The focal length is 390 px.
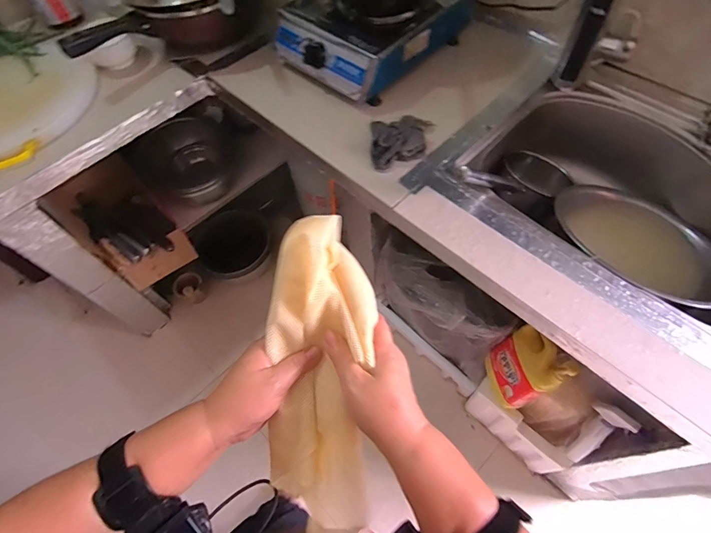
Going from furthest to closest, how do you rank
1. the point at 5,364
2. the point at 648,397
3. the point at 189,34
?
1. the point at 5,364
2. the point at 189,34
3. the point at 648,397

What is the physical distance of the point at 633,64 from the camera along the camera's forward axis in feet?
2.596

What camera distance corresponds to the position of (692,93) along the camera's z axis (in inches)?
29.35

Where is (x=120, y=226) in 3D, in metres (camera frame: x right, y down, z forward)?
(-0.774, -0.132, 1.280)

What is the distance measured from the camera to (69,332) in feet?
5.148

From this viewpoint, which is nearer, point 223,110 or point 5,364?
point 223,110

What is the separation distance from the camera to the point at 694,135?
730mm

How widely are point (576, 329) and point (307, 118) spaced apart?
2.162ft

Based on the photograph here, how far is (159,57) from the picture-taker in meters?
0.967

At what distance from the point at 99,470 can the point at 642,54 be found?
1075 millimetres

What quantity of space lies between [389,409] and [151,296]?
136.8cm

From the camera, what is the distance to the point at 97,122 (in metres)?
0.890

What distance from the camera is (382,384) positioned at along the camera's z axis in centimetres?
31.8

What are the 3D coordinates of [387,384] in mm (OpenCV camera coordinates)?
(26, 97, 318)

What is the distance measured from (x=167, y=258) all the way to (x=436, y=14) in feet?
3.094

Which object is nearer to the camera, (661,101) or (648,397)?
(648,397)

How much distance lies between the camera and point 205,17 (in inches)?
34.94

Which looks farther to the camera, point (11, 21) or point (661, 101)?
point (11, 21)

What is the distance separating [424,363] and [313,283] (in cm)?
107.8

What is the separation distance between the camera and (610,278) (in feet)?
1.960

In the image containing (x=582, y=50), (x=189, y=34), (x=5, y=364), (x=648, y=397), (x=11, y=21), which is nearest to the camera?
(x=648, y=397)

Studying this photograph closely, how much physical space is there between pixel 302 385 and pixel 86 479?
0.179 meters

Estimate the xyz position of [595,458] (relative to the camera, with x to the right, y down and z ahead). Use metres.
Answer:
(0.550, 0.440, 0.890)
